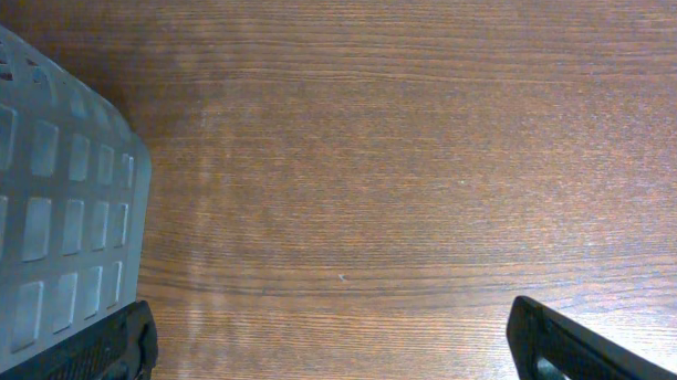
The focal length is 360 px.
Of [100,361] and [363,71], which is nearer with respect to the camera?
[100,361]

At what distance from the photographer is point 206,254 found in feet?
0.883

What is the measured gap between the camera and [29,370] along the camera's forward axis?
0.059 m

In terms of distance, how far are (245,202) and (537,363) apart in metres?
0.225

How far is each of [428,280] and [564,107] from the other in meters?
0.165

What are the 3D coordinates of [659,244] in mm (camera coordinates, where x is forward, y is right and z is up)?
(259, 232, -40)

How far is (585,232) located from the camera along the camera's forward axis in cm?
26.2

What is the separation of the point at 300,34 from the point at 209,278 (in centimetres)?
20.1

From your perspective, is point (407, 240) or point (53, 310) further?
point (407, 240)

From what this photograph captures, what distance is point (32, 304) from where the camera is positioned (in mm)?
153

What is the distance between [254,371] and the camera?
26.0 centimetres

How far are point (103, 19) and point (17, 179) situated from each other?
212 mm

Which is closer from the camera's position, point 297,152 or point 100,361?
point 100,361

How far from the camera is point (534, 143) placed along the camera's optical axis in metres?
0.269

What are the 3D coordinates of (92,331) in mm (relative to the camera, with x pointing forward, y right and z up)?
(72, -51, -29)

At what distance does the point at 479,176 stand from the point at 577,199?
7.3 centimetres

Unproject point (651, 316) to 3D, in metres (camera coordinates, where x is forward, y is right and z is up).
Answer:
(0.255, 0.222, -0.090)

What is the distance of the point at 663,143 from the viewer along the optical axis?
266 millimetres

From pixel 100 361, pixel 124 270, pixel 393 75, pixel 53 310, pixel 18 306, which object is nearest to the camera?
pixel 100 361

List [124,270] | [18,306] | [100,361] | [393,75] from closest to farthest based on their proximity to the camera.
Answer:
[100,361]
[18,306]
[124,270]
[393,75]

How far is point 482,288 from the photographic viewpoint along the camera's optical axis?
26.1cm

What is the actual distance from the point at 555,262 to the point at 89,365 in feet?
0.926

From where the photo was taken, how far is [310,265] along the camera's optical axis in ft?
0.873
